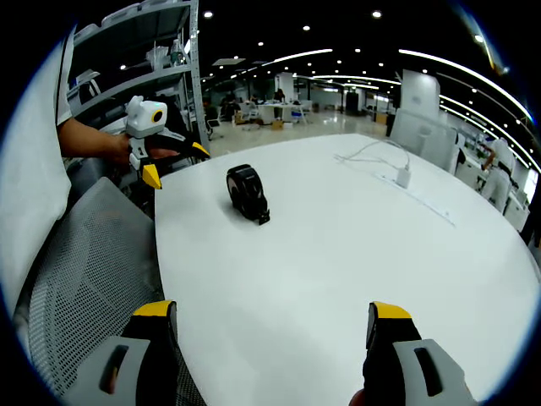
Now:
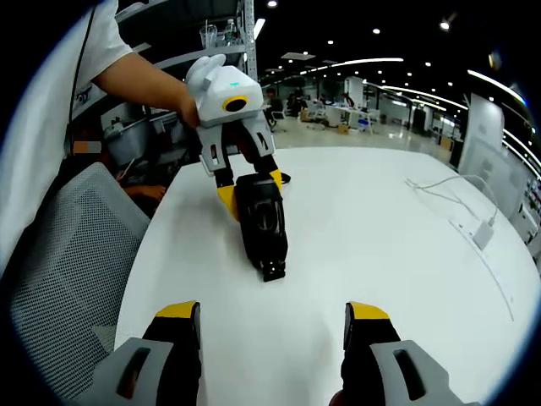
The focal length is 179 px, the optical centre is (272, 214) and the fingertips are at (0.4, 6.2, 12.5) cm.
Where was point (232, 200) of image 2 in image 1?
[228, 183]
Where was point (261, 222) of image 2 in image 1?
[251, 190]
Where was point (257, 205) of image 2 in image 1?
[248, 179]
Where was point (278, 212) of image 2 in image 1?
[259, 183]
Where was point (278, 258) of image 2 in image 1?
[263, 210]
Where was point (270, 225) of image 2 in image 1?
[259, 189]
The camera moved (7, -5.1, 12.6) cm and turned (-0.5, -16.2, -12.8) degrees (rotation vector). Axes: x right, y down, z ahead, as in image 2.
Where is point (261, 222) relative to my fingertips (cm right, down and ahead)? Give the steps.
Match in image 1: (251, 190)
Lens distortion: small
Without the rotation = (251, 190) rotated by (0.5, 16.2, 12.8) degrees = (308, 190)
Shift in x = 308 - 261 = 47 px
Pixels from centre = 308 - 272 = 36 px
Depth = (focal length · move right - pixels from centre · move ahead) / shift = (179 · 7 - 36 · 12.6) / 47 = (1253 - 453.6) / 47 = 799.4 / 47 = 17.0 cm
Right of the camera = (x - centre x) · depth / focal length = (261 - 272) · 17.0 / 179 = -1.0 cm
Down from the camera = (y - centre y) · depth / focal length = (222 - 214) · 17.0 / 179 = 0.8 cm
Offset = (right, down, depth) - fingertips = (-1.0, 0.8, 17.0) - (0.4, 6.2, 12.5) = (-1.4, -5.4, 4.5) cm
If I closed now, would that point be between the fingertips? no
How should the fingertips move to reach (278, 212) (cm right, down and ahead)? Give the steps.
Match in image 1: (259, 183)
Lens distortion: small
Without the rotation = (259, 183) rotated by (0.5, 16.2, 12.8) degrees = (317, 184)
Shift in x = 317 - 278 = 39 px
Pixels from centre = 317 - 272 = 45 px
Depth = (focal length · move right - pixels from centre · move ahead) / shift = (179 · 7 - 45 · 12.6) / 39 = (1253 - 567) / 39 = 686 / 39 = 17.6 cm
Right of the camera = (x - centre x) · depth / focal length = (278 - 272) · 17.6 / 179 = 0.6 cm
Down from the camera = (y - centre y) · depth / focal length = (212 - 214) · 17.6 / 179 = -0.2 cm
Offset = (right, down, depth) - fingertips = (0.6, -0.2, 17.6) - (0.4, 6.2, 12.5) = (0.2, -6.4, 5.1) cm
If I closed now, would that point be between the fingertips? no
